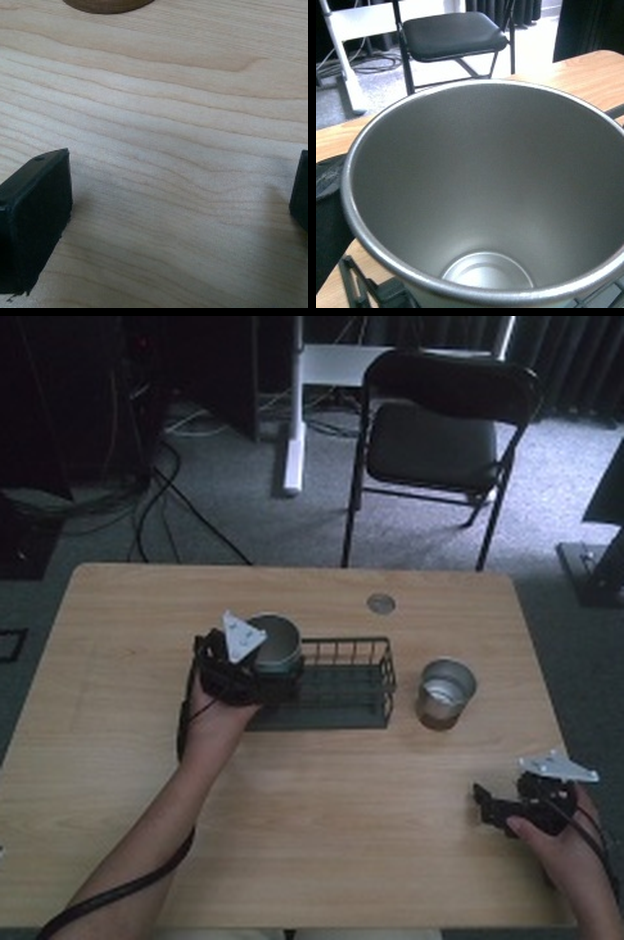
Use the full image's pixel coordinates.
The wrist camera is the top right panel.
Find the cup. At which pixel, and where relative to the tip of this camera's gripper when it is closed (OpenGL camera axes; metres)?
(494, 193), offset (0.000, -0.011, -0.017)

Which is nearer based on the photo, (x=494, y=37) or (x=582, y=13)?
(x=494, y=37)

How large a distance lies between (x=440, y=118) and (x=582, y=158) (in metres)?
0.06

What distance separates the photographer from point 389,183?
0.09 meters

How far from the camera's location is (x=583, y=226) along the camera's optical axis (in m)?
0.09

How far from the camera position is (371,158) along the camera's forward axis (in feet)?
0.27

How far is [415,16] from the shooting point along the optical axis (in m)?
1.61

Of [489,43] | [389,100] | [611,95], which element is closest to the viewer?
[611,95]

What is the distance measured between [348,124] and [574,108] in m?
0.33

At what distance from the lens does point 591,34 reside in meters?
1.28

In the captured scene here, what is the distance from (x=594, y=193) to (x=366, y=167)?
2.78 inches

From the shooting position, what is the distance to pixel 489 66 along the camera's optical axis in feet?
5.75

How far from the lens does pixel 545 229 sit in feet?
0.36

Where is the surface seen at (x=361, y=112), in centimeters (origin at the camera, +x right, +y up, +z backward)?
(-55.4, 21.3, -143.3)

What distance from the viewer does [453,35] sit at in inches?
41.03

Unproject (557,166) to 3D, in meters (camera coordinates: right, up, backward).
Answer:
(0.036, -0.005, -0.113)

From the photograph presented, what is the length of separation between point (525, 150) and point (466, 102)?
0.03m

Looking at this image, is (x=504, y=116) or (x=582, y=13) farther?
(x=582, y=13)
